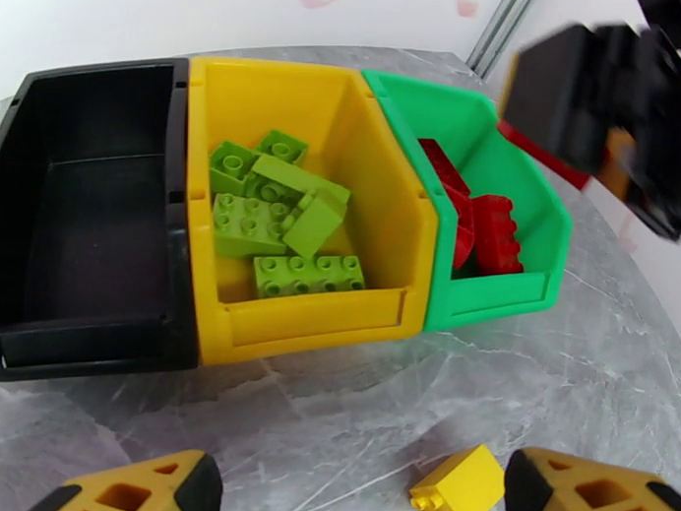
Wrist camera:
fingertips to the loose yellow lego (millimeters) ... 117
TCP-closest the yellow container at pixel (308, 325) or the black container at pixel (82, 340) ... yellow container
